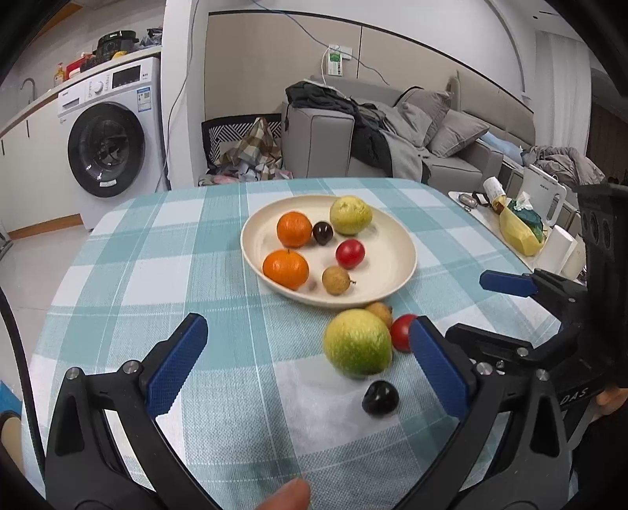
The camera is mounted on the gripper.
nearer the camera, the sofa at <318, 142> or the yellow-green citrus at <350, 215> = The yellow-green citrus
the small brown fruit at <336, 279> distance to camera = 267 millimetres
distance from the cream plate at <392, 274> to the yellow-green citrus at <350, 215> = 104 millimetres
